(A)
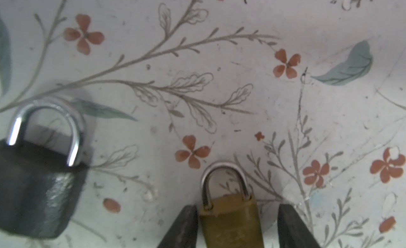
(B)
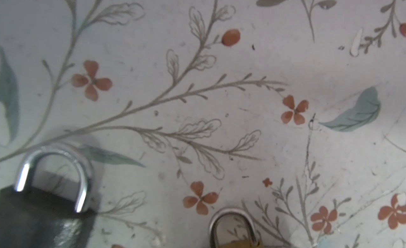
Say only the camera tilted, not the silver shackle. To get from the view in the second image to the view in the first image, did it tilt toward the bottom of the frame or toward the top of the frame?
toward the bottom of the frame
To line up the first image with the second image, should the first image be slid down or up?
down
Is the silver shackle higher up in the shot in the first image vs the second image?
yes
